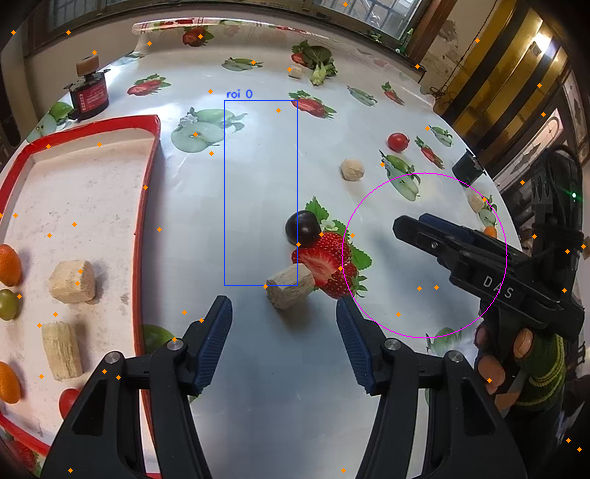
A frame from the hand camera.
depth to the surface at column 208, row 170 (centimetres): 19.6
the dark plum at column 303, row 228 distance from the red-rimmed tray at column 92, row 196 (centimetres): 19.0
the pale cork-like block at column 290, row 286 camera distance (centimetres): 14.1
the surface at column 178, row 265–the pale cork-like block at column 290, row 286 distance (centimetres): 8.0
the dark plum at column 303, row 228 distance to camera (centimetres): 16.7
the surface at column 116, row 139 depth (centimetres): 17.7
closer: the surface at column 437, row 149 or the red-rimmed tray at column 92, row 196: red-rimmed tray at column 92, row 196
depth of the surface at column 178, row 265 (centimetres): 14.9
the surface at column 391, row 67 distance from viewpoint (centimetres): 44.2
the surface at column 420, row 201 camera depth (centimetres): 26.9
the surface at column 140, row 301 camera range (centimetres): 12.2
